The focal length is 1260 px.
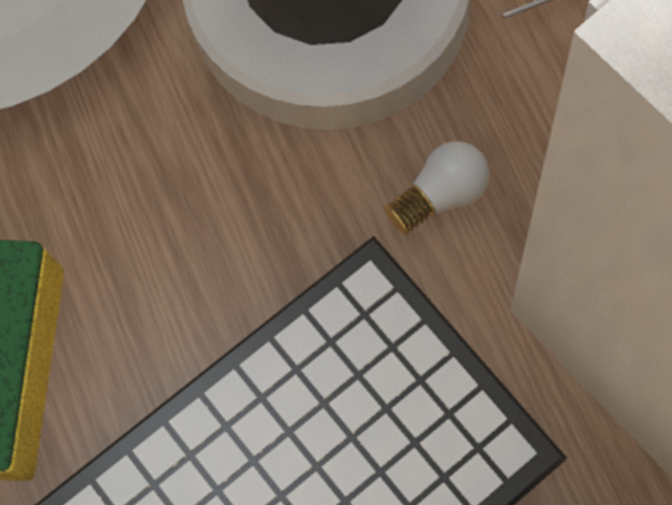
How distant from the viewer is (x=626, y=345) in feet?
1.497

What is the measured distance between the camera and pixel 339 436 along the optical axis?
0.537 m

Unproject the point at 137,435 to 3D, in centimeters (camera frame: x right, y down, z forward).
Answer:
(-8.4, 7.8, 54.7)

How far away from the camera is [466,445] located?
0.532 m

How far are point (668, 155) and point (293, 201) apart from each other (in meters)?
0.295

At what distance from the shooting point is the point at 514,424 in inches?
21.09

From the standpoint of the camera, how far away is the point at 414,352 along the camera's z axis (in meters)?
0.545

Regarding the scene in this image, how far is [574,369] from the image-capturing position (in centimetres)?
54.5

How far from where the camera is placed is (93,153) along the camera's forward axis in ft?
1.977

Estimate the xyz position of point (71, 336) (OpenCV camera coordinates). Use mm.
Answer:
(-119, 38, 577)

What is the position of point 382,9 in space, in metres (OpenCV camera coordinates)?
(0.021, -0.108, 0.560)

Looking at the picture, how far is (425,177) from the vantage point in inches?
22.11

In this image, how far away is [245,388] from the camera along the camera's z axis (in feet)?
1.792
